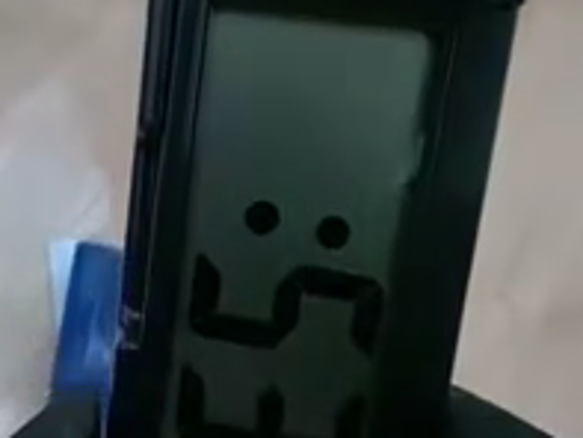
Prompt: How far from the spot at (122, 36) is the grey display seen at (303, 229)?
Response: Approximately 17.6 cm.

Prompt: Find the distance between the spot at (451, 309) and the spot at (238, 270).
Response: Approximately 2.2 cm.

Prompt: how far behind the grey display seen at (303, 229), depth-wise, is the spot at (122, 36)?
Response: Approximately 16.2 cm.

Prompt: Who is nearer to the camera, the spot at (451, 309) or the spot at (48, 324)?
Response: The spot at (451, 309).

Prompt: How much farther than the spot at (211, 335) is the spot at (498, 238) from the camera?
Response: Approximately 16.5 cm.

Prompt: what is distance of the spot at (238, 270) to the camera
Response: Approximately 9.8 cm.

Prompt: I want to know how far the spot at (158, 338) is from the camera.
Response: Approximately 9.7 cm.

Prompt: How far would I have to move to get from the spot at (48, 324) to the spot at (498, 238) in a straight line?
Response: Approximately 12.2 cm.

